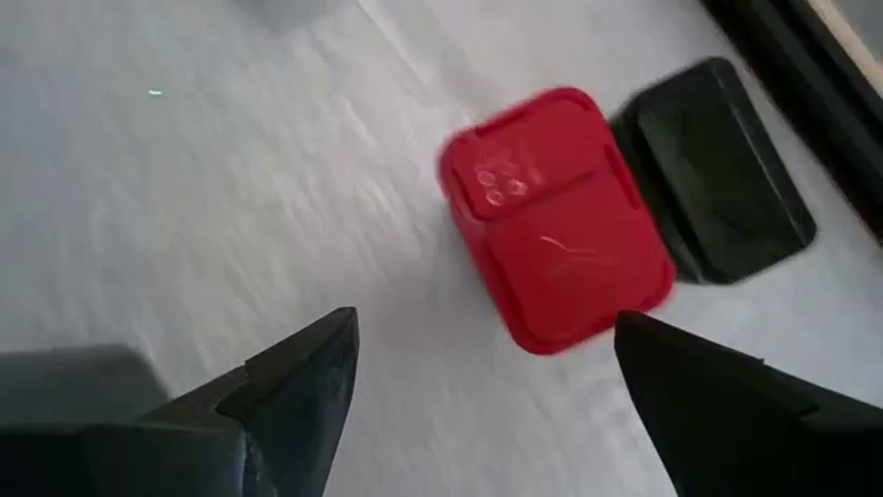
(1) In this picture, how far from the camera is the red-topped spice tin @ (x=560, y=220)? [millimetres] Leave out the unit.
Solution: 118
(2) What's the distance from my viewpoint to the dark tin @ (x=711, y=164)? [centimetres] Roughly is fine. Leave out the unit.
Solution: 11
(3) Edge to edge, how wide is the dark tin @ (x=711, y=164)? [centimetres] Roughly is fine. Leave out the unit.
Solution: 3
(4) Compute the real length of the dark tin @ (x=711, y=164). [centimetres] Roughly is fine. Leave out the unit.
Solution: 6
